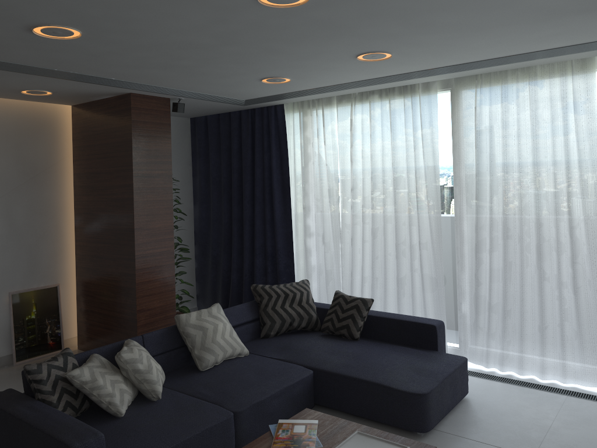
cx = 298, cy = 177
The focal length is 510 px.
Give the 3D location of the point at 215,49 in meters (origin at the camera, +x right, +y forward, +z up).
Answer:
(-0.54, 3.36, 0.84)

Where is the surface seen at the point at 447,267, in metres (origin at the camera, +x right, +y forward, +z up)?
(1.40, 4.83, -0.84)

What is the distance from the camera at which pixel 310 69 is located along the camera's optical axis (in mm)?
4044

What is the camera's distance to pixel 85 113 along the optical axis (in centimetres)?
525

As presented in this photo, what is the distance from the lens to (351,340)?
4.33 metres

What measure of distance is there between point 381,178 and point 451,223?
810 mm

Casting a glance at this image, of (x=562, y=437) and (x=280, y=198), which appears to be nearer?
(x=562, y=437)

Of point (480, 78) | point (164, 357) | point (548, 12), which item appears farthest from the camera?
point (480, 78)

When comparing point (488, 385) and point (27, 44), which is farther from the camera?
point (488, 385)

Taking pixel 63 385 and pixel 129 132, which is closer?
pixel 63 385

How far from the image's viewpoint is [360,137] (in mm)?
5298

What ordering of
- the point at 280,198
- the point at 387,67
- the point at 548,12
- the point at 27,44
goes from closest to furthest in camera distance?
1. the point at 548,12
2. the point at 27,44
3. the point at 387,67
4. the point at 280,198

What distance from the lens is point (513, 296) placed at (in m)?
4.34

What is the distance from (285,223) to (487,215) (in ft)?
7.33

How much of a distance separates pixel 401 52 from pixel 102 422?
9.84 ft

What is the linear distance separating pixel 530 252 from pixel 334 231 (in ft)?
6.37

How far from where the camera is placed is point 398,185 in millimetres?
4984

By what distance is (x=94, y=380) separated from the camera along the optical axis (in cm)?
302

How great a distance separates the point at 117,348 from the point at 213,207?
119 inches

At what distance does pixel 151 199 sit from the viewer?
16.2ft

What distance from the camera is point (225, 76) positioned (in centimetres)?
419

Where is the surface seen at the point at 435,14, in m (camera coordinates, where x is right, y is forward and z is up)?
(0.74, 2.78, 0.88)

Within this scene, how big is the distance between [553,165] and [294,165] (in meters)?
2.66
